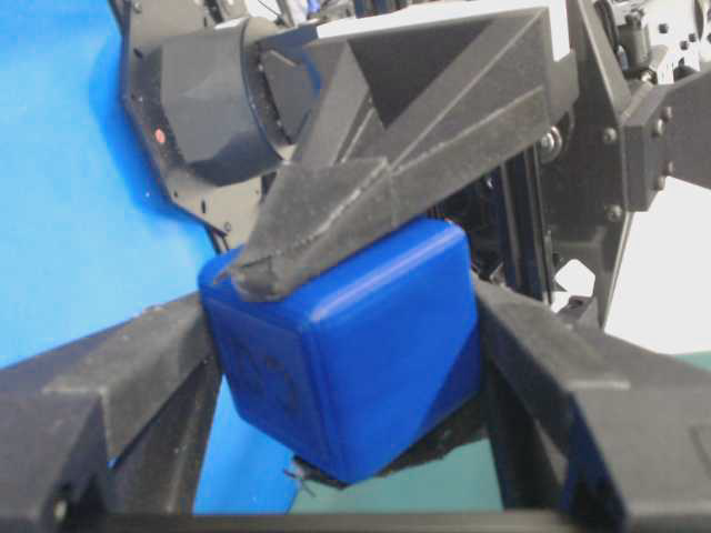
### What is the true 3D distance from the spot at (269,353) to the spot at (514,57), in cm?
About 7.7 cm.

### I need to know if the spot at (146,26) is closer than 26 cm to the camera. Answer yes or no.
No.

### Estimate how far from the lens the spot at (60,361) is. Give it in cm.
About 10.3 cm.

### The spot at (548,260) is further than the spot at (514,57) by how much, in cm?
About 4.6 cm.

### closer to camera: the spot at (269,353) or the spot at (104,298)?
The spot at (269,353).

